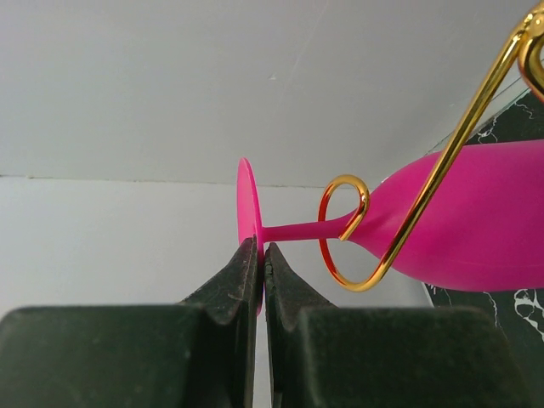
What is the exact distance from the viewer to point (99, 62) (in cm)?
27.8

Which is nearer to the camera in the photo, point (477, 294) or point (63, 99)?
point (63, 99)

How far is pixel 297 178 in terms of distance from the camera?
0.484 m

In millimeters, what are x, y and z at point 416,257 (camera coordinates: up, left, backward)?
(-24, -70, -155)

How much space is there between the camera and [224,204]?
0.444 metres

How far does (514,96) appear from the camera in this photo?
0.354 m

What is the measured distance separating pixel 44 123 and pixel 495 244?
37.0 centimetres

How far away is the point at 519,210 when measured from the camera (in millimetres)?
139

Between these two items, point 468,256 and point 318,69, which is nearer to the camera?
point 468,256

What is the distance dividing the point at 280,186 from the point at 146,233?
201 mm

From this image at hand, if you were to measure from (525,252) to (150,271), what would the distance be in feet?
1.098

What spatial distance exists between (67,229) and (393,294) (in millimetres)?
421

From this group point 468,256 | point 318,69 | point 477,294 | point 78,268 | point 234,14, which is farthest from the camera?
point 477,294

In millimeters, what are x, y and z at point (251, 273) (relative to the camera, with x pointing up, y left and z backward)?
(-21, 4, -103)

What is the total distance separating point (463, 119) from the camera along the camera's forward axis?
0.096m

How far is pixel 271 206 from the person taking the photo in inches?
18.51

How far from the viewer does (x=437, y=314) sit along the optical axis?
0.109 feet

